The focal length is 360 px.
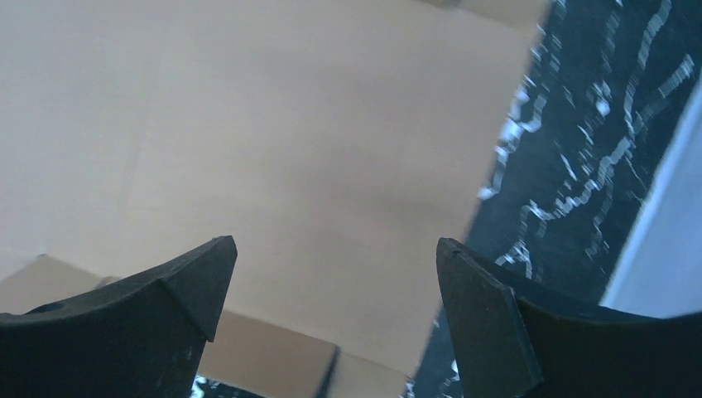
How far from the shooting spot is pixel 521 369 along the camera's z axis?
77 mm

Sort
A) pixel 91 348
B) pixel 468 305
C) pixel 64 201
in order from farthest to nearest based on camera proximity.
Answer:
pixel 64 201 > pixel 468 305 > pixel 91 348

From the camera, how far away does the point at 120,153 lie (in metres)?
0.257

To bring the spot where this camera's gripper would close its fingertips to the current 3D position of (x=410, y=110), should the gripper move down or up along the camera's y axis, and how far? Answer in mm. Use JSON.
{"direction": "up", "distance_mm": 80}

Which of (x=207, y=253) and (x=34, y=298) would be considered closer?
(x=207, y=253)

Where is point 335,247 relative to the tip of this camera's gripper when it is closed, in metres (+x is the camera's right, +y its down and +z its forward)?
(-0.004, 0.015, 0.112)

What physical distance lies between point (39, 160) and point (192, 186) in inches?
4.56

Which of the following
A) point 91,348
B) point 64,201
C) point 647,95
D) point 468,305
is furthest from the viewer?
point 64,201

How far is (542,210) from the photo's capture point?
0.250 m

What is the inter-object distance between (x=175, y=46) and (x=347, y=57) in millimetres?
119

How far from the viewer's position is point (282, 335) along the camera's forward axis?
0.900 feet

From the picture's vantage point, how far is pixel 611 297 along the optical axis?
10.15 inches

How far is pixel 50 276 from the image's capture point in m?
0.271

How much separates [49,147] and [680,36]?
43.8 cm

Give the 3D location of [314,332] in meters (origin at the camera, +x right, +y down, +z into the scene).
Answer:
(-0.029, 0.098, 0.272)

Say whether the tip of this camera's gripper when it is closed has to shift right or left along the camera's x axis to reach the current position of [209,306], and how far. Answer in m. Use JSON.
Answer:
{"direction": "left", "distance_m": 0.041}

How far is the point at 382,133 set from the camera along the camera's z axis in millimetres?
247

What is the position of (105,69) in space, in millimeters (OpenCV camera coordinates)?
(-172, -93, 249)

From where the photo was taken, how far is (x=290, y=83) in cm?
24.5

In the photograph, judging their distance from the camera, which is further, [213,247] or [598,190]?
[598,190]

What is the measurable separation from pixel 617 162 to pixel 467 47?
0.424 feet

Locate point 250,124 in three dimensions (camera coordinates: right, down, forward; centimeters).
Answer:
(-7.1, -5.4, 25.0)

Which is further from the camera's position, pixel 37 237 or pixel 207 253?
pixel 37 237

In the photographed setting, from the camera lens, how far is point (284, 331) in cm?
27.4

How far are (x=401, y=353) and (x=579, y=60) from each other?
240 millimetres

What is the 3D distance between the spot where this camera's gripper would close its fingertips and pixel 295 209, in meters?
0.114

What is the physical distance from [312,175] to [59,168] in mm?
187
